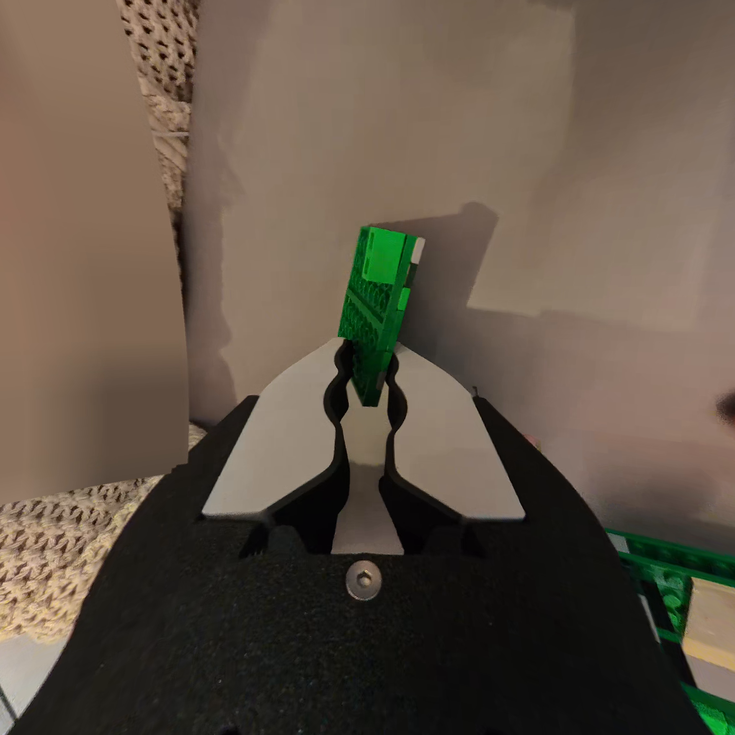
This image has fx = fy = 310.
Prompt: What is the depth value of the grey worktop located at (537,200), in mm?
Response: 121

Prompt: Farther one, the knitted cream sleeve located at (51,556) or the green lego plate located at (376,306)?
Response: knitted cream sleeve

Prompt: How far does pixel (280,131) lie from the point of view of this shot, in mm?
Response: 167

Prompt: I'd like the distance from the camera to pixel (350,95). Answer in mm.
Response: 145

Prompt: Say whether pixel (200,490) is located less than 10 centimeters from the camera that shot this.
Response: Yes

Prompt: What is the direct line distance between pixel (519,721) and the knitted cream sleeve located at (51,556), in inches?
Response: 9.6

